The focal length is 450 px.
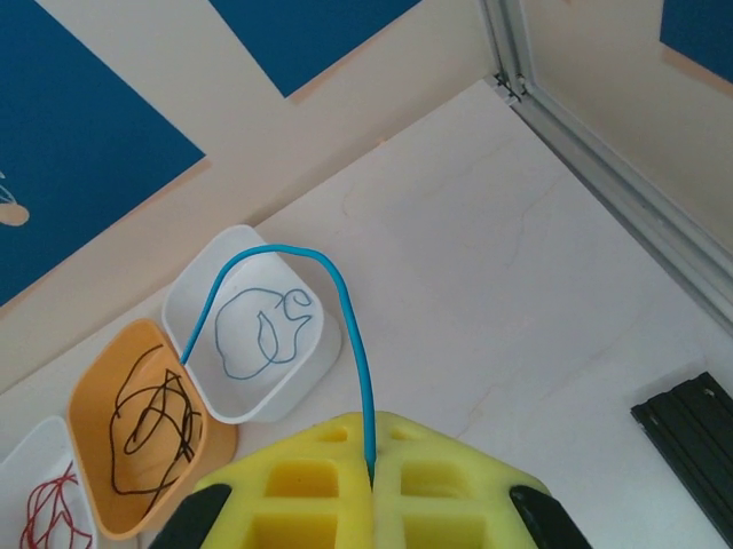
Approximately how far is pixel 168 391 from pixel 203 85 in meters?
0.382

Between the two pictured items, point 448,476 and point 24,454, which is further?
point 24,454

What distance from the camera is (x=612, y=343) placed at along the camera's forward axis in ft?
1.248

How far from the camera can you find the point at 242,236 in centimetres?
58.3

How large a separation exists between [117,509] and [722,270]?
2.107 ft

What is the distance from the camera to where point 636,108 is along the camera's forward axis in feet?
1.376

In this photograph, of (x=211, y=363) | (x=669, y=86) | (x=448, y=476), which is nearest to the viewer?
(x=448, y=476)

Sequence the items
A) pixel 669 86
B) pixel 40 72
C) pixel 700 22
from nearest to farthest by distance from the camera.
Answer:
pixel 700 22
pixel 669 86
pixel 40 72

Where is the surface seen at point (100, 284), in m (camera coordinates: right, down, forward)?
(-0.394, 0.015, 0.667)

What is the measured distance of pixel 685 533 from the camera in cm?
30.7

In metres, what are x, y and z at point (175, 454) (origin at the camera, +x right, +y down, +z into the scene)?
(-0.223, 0.214, 0.529)

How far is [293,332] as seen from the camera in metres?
0.538

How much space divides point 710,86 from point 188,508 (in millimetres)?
413

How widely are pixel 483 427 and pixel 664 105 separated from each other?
317mm

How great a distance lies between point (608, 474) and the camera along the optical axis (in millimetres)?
341

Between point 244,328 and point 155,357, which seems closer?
point 244,328

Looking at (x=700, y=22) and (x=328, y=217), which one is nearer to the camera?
(x=700, y=22)

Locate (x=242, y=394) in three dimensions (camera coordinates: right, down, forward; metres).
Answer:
(-0.142, 0.139, 0.522)

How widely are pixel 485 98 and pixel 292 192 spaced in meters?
0.292

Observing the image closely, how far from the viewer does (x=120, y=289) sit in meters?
0.688

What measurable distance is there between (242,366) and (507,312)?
0.319m

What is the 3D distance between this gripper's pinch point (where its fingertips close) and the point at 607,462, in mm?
332

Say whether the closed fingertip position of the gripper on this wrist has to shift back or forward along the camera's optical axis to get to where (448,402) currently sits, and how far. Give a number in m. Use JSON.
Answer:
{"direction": "forward", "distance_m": 0.327}

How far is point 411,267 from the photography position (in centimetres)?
50.7

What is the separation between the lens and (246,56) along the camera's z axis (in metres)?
0.496

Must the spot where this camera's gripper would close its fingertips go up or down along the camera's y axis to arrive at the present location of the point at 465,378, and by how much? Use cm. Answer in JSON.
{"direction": "down", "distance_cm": 6.4}

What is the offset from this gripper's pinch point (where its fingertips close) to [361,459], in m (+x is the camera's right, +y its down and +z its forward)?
(-0.002, -0.004, -0.023)
